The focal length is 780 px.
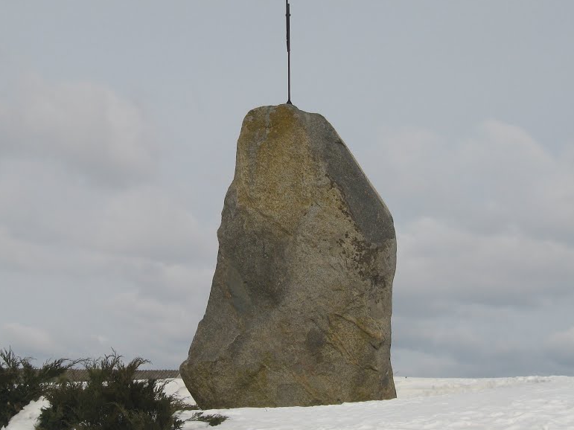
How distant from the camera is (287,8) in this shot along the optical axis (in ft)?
44.3

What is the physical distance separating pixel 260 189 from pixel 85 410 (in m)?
4.10

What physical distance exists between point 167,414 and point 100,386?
3.40ft

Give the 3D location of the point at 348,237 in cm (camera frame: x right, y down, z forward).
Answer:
(89, 33, 1134)

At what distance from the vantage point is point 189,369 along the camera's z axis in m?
11.8

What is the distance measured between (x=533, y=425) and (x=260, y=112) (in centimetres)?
671

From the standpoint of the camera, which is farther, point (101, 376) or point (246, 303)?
point (246, 303)

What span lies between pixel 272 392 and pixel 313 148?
359 centimetres

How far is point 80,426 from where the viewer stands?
9243 millimetres

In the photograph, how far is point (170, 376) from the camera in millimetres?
19714

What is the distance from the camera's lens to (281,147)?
1178 cm

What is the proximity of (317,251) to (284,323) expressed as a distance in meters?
1.14

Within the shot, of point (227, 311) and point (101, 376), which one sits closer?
point (101, 376)

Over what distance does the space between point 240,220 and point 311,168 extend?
1334 mm

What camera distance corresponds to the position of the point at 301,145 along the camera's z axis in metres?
11.7

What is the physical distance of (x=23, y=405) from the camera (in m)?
11.5

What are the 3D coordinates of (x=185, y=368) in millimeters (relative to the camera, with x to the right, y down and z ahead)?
(-1526, 2317, 11848)

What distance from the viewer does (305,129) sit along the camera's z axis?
462 inches

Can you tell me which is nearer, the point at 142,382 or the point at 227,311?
the point at 142,382

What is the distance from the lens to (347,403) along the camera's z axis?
1094cm

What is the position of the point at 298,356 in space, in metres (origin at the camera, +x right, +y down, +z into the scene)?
(0.16, 2.01, 11.17)
